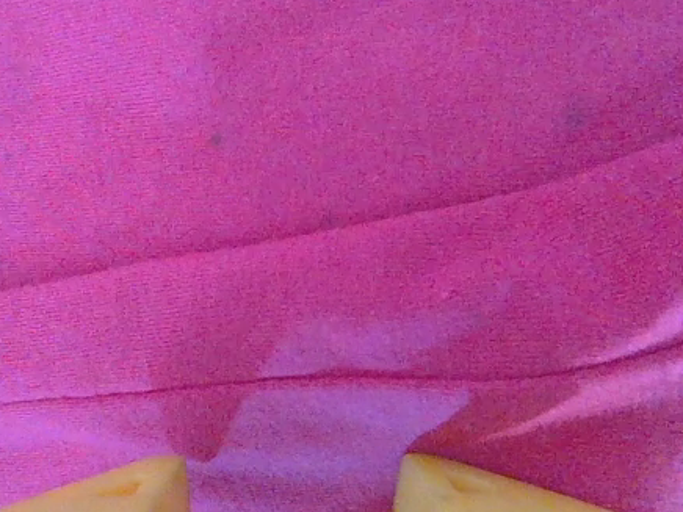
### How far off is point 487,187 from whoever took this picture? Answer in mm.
Roughly 84 mm.

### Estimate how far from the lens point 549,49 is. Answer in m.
About 0.080 m from the camera.

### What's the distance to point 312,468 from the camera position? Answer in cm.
9.7 cm, roughly.

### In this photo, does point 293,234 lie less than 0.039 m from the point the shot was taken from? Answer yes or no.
no

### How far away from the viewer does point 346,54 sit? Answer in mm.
85 mm or so.

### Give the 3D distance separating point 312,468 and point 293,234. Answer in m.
~0.037 m

